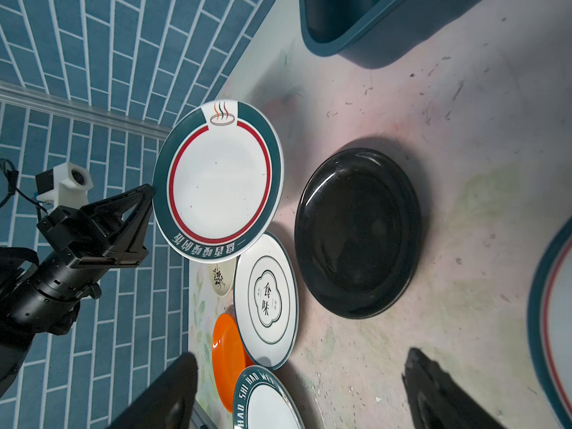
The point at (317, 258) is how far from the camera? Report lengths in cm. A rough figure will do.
27 centimetres
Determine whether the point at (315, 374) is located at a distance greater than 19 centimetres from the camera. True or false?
true
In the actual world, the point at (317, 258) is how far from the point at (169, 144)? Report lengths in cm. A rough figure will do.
24 centimetres
